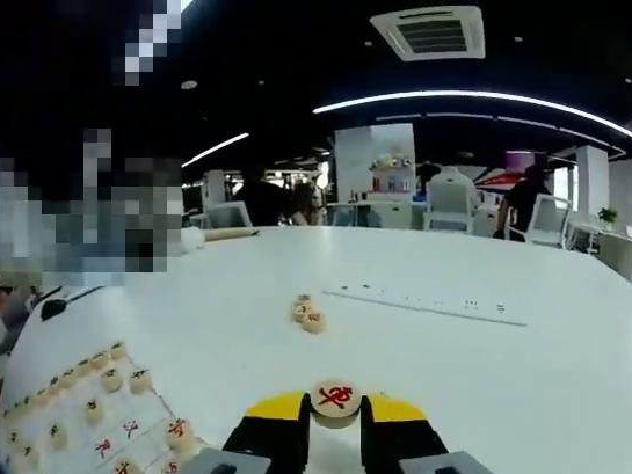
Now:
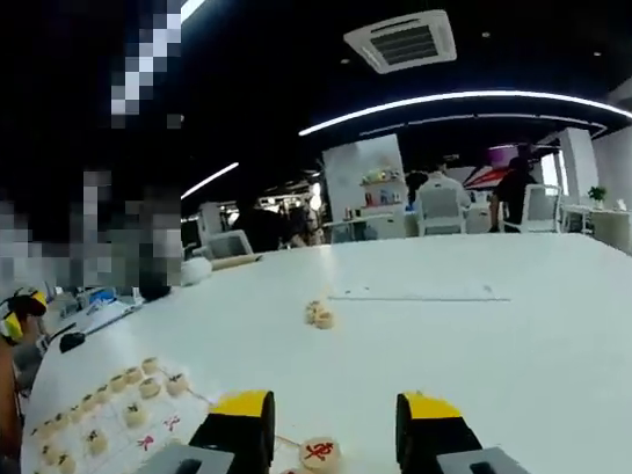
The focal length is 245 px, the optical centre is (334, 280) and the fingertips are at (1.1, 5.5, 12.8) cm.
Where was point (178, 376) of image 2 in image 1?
[141, 371]
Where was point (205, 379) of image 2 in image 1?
[171, 379]
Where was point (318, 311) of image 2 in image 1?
[307, 309]
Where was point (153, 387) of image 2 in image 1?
[115, 381]
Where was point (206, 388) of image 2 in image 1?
[169, 392]
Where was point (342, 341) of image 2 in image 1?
[332, 352]
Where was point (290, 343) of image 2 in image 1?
[271, 344]
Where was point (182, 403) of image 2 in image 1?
[142, 407]
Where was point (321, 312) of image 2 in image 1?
[310, 312]
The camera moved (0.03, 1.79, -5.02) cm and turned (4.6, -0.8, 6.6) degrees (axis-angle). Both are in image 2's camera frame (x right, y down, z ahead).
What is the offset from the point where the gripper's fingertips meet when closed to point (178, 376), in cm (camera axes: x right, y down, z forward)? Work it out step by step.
Match in image 1: (141, 371)
Lens distortion: too large to triangulate
Estimated depth: about 21.7 cm
Right of the camera: about -17.4 cm
Down from the camera: about 10.7 cm
From the fingertips = (right, down, depth) - fingertips = (-17.4, 10.7, 21.7) - (1.1, 5.5, 12.8) = (-18.5, 5.2, 8.9) cm
Is that point where the fingertips would close? no
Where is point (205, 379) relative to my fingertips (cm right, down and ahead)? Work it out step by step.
Match in image 1: (171, 379)
Lens distortion: too large to triangulate
Estimated depth: about 22.9 cm
Right of the camera: about -14.2 cm
Down from the camera: about 11.0 cm
From the fingertips = (right, down, depth) - fingertips = (-14.2, 11.0, 22.9) - (1.1, 5.5, 12.8) = (-15.3, 5.5, 10.1) cm
Is that point where the fingertips would close? no
